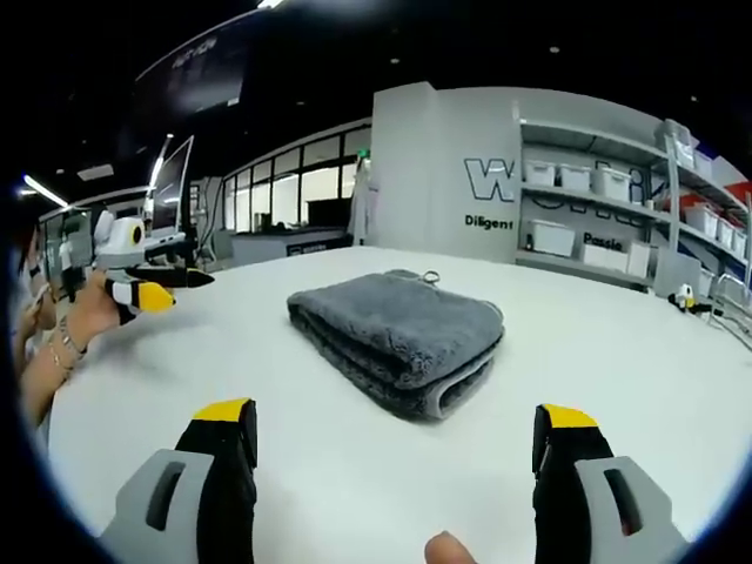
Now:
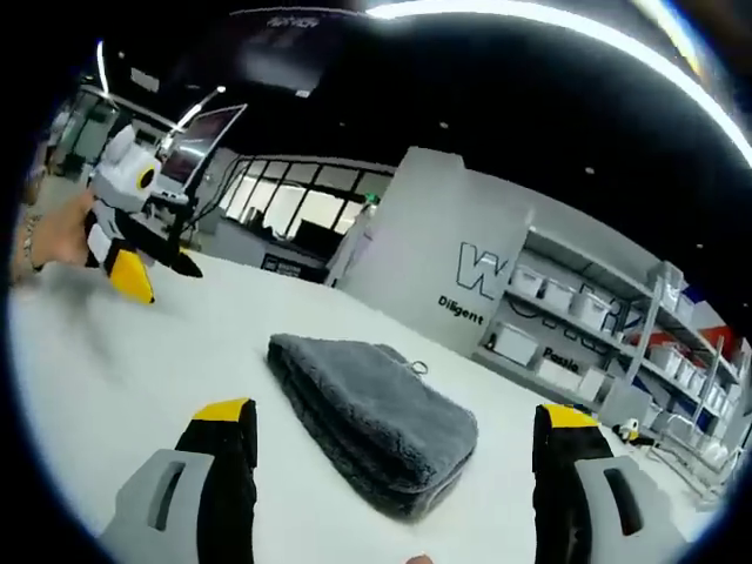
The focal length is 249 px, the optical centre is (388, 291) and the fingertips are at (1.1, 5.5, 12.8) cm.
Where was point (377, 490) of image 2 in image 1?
[390, 394]
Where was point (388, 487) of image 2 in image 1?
[394, 386]
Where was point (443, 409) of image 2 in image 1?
[454, 305]
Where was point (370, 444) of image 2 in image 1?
[373, 350]
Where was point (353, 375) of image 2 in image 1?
[361, 302]
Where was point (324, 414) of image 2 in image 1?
[338, 342]
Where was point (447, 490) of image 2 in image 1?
[474, 383]
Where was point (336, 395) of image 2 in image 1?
[337, 318]
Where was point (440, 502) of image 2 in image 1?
[467, 397]
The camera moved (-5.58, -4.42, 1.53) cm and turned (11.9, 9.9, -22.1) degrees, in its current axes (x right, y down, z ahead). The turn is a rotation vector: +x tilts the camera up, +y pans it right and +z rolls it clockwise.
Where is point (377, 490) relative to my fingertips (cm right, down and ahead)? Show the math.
Same point in image 1: (390, 394)
Lens distortion: noticeable, but triangulation still works here
Corrected for the turn = (390, 394) rotated by (-11.9, -9.9, 22.1) degrees = (289, 447)
Shift in x = 289 − 377 = -88 px
Pixels from centre = 289 − 388 = -99 px
Depth = (focal length × move right − pixels from centre × move ahead) / shift = (249 × (-5.58) − (-99) × 1.53) / (-88) = (-1389.42 − (-151.47)) / (-88) = -1237.95 / (-88) = 14.1 cm
Right of the camera ≈ -0.8 cm
Down from the camera ≈ 14.8 cm
From the fingertips = (right, down, depth) − fingertips = (-0.8, 14.8, 14.1) − (1.1, 5.5, 12.8) = (-1.9, 9.3, 1.3) cm
Between the fingers? no
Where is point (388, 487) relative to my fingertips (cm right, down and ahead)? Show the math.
Same point in image 1: (394, 386)
Lens distortion: noticeable, but triangulation still works here
Corrected for the turn = (394, 386) rotated by (-11.9, -9.9, 22.1) degrees = (298, 439)
Shift in x = 298 − 388 = -90 px
Pixels from centre = 298 − 388 = -90 px
Depth = (focal length × move right − pixels from centre × move ahead) / shift = (249 × (-5.58) − (-90) × 1.53) / (-90) = (-1389.42 − (-137.7)) / (-90) = -1251.72 / (-90) = 13.9 cm
Right of the camera ≈ 0.0 cm
Down from the camera ≈ 14.1 cm
From the fingertips = (right, down, depth) − fingertips = (0.0, 14.1, 13.9) − (1.1, 5.5, 12.8) = (-1.1, 8.6, 1.1) cm
Between the fingers? no
